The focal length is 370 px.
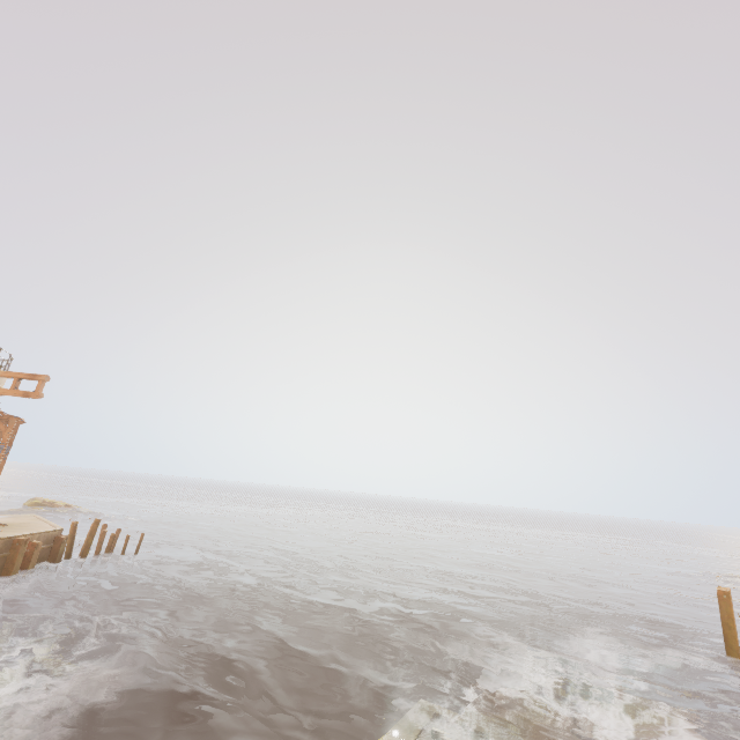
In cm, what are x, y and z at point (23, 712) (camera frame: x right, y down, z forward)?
(-744, 736, 795)

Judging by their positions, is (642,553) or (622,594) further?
(642,553)

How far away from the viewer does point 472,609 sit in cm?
1988

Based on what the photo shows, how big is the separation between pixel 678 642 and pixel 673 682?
615cm

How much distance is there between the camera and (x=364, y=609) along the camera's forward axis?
18.2m

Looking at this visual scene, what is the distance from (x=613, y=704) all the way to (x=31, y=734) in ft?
46.2

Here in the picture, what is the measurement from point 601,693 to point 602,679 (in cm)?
142

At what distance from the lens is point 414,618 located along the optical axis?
1769 centimetres

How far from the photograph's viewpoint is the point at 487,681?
12055 mm

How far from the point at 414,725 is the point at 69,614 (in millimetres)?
14261

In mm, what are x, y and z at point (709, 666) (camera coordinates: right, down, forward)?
(13779, 12042, 15023)

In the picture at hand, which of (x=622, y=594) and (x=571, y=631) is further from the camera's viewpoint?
(x=622, y=594)

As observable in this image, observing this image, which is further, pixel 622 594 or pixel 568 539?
pixel 568 539

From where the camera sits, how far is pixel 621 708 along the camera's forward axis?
10.2 metres

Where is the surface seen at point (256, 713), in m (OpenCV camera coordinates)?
(-2.85, 8.62, 9.27)

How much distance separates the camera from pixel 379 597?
2070cm

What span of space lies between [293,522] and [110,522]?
2568 centimetres

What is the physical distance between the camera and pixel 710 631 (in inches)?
781

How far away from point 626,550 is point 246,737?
7257 cm

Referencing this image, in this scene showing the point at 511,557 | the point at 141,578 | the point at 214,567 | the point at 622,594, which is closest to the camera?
the point at 141,578

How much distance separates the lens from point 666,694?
1230cm

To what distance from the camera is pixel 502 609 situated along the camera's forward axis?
20391mm

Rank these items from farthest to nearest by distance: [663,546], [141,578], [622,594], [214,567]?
[663,546]
[622,594]
[214,567]
[141,578]
